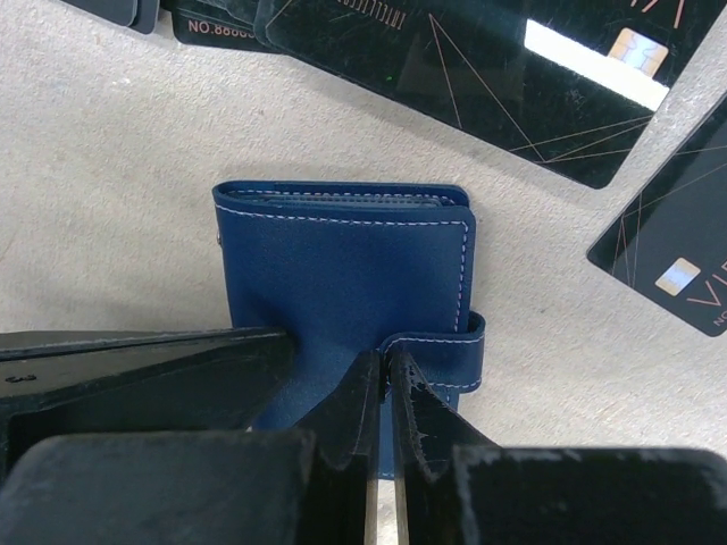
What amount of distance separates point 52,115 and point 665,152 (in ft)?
0.581

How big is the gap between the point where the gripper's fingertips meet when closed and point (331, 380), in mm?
26

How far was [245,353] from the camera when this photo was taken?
14.5cm

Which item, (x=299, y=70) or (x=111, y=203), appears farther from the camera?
(x=111, y=203)

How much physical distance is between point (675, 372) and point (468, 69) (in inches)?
4.95

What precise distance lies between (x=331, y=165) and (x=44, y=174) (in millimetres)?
93

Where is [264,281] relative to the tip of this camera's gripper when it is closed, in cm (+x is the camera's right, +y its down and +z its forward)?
(-3.7, -2.6, 0.3)

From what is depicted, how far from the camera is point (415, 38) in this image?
0.344 feet

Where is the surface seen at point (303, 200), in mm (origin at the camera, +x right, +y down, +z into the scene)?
(-17, -21, 146)

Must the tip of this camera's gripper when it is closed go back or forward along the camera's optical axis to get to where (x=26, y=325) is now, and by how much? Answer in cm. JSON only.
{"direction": "forward", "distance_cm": 4.6}

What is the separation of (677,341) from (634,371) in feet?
0.056

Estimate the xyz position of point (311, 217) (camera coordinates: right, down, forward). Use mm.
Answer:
(-14, -15, 140)

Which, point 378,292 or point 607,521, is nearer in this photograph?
point 607,521

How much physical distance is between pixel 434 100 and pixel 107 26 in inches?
3.71

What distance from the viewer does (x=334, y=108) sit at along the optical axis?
0.138 meters

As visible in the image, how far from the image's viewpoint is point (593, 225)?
141 millimetres

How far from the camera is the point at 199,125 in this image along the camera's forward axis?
0.147 meters

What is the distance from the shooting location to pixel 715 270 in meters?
0.141

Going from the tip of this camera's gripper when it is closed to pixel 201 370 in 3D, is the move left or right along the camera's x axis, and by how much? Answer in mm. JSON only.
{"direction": "left", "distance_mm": 51}

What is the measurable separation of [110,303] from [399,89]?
0.133 metres

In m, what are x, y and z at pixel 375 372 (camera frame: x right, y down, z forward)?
(0.003, 0.025, 0.120)

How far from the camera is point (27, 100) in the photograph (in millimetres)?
152

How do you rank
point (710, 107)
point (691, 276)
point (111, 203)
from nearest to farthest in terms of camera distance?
point (710, 107)
point (691, 276)
point (111, 203)

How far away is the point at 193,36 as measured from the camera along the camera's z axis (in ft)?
0.442

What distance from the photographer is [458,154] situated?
0.138 meters

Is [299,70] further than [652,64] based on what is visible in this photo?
Yes

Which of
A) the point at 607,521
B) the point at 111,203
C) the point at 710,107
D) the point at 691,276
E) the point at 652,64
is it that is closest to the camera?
the point at 607,521
